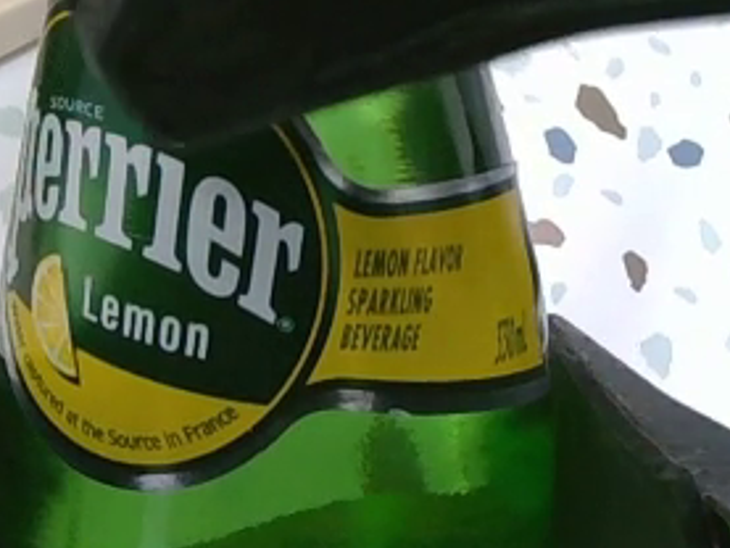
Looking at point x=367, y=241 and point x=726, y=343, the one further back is point x=726, y=343.
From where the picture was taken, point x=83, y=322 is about 9.0 centimetres away.
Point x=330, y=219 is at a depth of 8.4 centimetres.
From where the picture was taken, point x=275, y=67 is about 5.9 centimetres away.
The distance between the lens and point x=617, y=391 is 11.2 centimetres.
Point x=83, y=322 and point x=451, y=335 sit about 3.2 centimetres from each other.
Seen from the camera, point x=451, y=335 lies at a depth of 9.3 centimetres.
